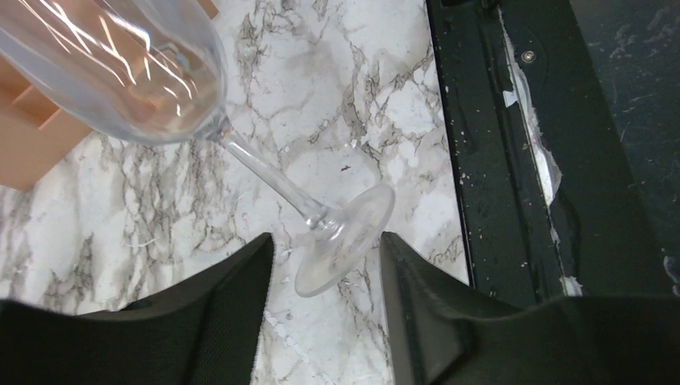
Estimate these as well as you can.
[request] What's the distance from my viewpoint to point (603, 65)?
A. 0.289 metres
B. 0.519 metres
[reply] A. 0.289 metres
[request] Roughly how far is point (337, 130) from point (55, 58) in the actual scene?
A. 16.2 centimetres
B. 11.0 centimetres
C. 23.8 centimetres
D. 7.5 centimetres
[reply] C. 23.8 centimetres
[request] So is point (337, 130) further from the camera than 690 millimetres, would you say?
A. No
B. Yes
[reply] A. No
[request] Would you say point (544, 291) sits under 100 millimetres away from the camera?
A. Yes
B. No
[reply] B. No
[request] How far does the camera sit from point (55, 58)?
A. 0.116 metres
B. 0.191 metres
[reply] A. 0.116 metres
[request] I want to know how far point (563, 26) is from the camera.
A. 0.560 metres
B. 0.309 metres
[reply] B. 0.309 metres
